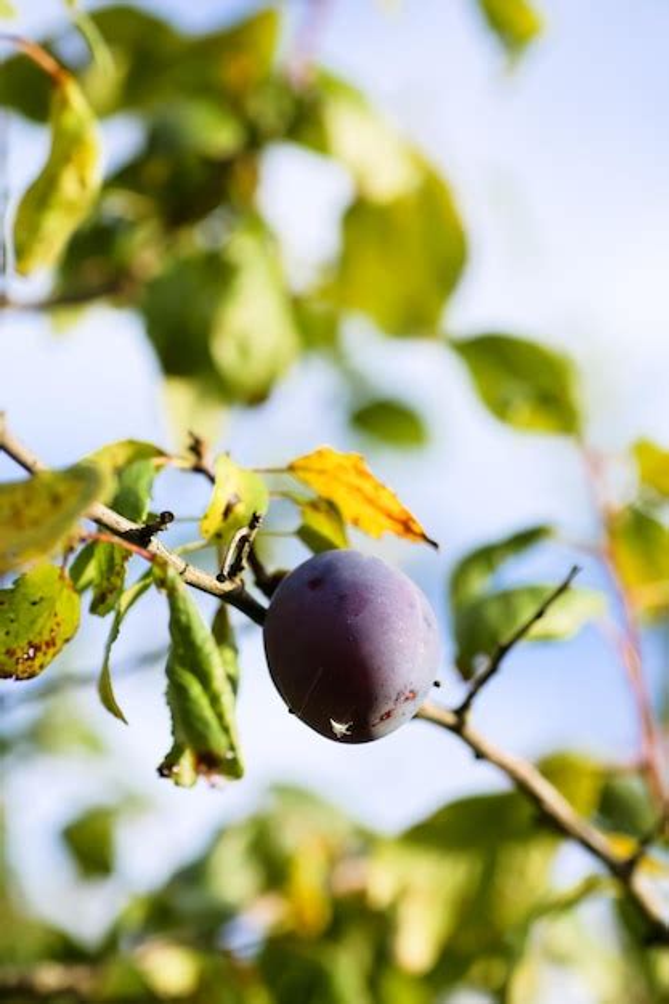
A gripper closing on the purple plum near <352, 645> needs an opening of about 4.1 cm.
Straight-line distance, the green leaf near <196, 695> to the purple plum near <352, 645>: 3.5 cm.
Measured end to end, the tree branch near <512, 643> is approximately 4.5 cm.
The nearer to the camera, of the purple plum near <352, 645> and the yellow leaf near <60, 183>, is the purple plum.
